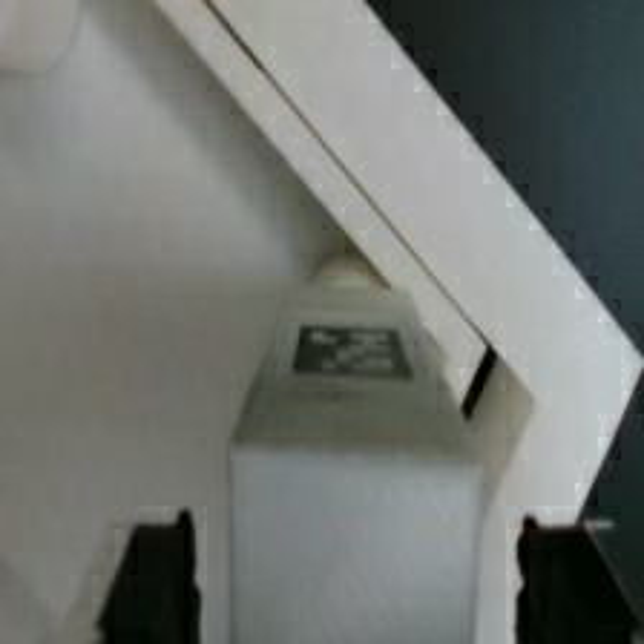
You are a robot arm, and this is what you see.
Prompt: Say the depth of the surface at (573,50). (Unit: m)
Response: Approximately 0.133 meters.

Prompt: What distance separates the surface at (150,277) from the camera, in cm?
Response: About 14.3 centimeters from the camera.

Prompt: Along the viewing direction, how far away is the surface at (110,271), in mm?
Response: It's 144 millimeters away.

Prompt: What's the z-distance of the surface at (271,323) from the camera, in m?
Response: That's 0.141 meters.

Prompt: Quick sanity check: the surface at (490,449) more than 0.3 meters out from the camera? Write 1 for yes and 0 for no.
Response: 0

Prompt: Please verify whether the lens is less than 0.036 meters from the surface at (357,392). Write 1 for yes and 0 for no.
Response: 0

